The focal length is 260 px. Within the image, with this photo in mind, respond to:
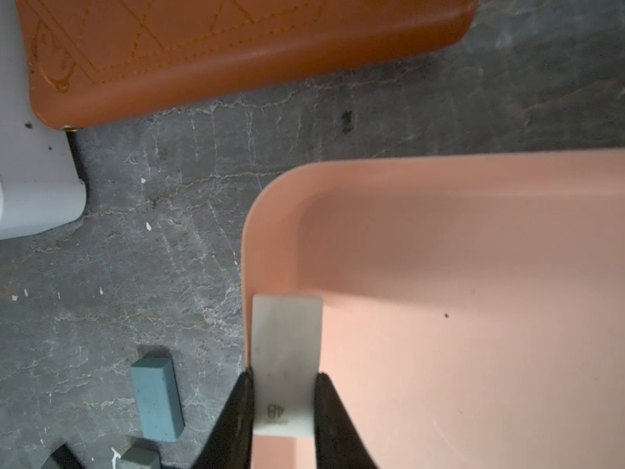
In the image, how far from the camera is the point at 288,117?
0.406 ft

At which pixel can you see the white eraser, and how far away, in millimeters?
(285,337), 87 millimeters

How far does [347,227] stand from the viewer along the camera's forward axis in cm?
12.4

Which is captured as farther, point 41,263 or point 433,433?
point 41,263

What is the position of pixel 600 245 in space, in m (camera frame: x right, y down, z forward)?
(0.107, 0.004, 0.110)

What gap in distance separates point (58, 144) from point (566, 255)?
244mm

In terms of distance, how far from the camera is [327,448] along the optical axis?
65 mm

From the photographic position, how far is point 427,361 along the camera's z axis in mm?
125

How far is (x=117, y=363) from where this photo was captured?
0.163 metres

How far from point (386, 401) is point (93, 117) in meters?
0.192

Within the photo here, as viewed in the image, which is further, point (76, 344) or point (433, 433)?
point (76, 344)

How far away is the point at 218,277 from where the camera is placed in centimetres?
14.2

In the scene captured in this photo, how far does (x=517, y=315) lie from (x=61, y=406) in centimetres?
29.1

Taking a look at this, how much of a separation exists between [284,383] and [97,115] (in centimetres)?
14.1

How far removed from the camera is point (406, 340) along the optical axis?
0.125 metres

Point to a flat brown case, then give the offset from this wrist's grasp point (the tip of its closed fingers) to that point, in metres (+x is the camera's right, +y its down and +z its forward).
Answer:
[230,53], offset (-0.022, -0.114, 0.001)

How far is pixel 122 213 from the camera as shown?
0.147m

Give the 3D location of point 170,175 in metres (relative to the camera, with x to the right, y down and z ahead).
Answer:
(-0.079, -0.030, 0.138)
